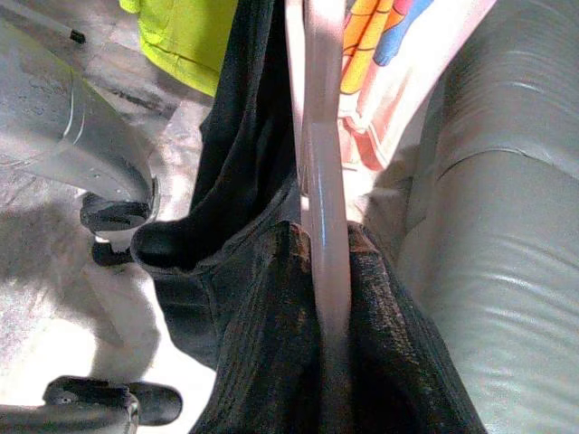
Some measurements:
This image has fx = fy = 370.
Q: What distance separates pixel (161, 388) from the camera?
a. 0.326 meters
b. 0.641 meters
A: b
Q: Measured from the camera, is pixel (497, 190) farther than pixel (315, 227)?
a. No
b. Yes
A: b
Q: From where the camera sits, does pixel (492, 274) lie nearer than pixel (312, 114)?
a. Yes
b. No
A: b
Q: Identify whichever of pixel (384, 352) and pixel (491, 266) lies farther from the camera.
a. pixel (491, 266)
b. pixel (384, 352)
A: a
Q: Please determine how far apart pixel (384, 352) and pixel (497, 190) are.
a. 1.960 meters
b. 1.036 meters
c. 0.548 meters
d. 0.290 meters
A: c
